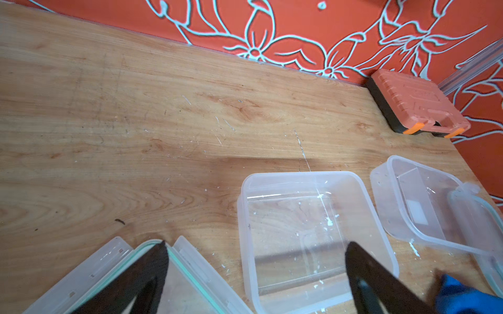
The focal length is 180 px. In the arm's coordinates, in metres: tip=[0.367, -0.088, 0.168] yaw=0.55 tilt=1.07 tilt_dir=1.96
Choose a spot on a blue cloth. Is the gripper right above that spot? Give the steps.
Blue cloth: at (458, 299)
Going straight down, the gripper lands at: (218, 264)
Error right in the image ≈ 0.351 m
Error up in the image ≈ -0.038 m
Image right, in the arm's axes = (cos(yaw), sin(yaw)) = (cos(0.55), sin(0.55)) = (0.853, 0.523)
Image up, in the arm's axes = (-sin(yaw), cos(yaw)) = (-0.523, 0.853)
Move = error right × image right + error up × image up = 0.351 × (0.853, 0.523) + (-0.038) × (-0.523, 0.853) = (0.319, 0.151) m
Goal = tip + move = (0.367, -0.088) + (0.319, 0.151) = (0.686, 0.063) m
Length of the move = √(0.319² + 0.151²) = 0.353 m
Lined up (within 0.02 m)? 0.353 ≥ 0.02, so no
